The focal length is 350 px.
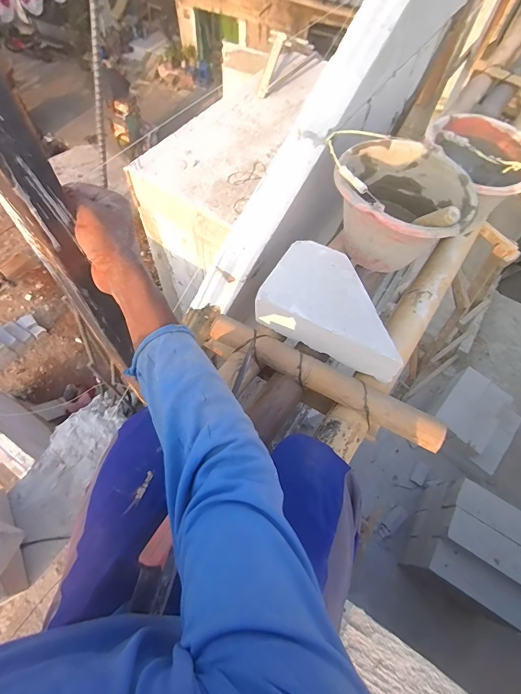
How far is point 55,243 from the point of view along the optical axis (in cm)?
32.3

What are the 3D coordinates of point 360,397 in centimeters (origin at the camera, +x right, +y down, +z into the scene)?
(19.5, 9.8, 68.8)

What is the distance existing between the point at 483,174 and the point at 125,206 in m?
0.90

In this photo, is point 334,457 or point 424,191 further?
point 424,191

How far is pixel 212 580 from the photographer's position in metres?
0.22

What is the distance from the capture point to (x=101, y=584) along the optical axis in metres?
0.42

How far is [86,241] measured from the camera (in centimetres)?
33.4

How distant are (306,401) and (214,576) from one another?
1.978 feet

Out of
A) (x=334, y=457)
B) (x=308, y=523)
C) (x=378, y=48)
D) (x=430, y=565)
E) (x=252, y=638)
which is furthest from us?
(x=430, y=565)

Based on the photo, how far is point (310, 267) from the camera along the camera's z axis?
2.436 feet

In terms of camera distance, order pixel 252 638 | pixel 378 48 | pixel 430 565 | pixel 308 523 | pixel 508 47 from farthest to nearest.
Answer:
pixel 430 565 > pixel 508 47 > pixel 378 48 > pixel 308 523 > pixel 252 638

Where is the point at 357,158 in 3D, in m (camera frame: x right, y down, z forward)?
(0.229, -0.444, 0.833)

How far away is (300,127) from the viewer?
85.5 cm

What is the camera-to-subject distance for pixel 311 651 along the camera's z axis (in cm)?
17.4

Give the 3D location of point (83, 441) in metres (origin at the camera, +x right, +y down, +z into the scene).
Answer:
(-0.370, 0.198, 0.740)

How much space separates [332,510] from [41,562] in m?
0.58

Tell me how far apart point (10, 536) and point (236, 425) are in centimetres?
52.2

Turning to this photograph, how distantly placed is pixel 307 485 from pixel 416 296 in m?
0.56

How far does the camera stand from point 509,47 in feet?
4.65

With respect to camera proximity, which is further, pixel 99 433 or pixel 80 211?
pixel 99 433

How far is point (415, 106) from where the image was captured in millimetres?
1801

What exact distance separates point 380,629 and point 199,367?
1.988ft

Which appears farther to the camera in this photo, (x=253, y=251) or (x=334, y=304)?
(x=253, y=251)
